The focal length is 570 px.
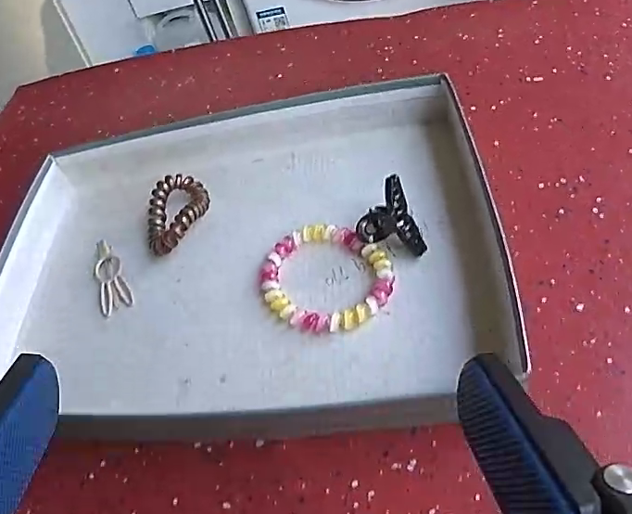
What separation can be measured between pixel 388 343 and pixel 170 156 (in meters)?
0.209

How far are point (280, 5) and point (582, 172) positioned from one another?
1051 mm

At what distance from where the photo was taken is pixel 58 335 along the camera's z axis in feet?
1.038

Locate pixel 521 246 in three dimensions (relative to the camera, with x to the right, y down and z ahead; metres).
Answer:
(0.110, -0.004, 0.292)

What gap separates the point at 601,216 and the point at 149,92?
38.3 centimetres

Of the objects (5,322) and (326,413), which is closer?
(326,413)

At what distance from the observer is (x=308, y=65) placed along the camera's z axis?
0.447 m

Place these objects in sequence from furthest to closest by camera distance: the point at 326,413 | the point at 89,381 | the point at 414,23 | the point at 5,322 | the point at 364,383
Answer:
the point at 414,23, the point at 5,322, the point at 89,381, the point at 364,383, the point at 326,413

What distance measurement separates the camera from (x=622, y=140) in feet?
1.049

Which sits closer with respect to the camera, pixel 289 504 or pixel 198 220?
pixel 289 504

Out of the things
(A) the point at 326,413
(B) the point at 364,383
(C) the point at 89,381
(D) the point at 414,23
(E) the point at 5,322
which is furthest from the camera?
(D) the point at 414,23

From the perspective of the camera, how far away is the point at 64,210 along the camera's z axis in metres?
0.389

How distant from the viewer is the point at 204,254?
331mm

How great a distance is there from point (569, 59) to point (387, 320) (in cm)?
25.6

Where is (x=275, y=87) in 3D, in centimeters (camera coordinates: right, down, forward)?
(-3.1, -13.4, 43.8)

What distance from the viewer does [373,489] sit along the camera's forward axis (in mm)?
230

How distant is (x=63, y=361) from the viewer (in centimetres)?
30.3

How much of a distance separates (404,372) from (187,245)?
0.156 meters

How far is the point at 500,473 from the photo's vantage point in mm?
96

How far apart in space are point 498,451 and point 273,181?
280 mm

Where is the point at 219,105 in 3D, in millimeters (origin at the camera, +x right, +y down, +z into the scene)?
(-76, -120, 438)

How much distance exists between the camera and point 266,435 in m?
0.247

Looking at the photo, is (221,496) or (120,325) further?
(120,325)
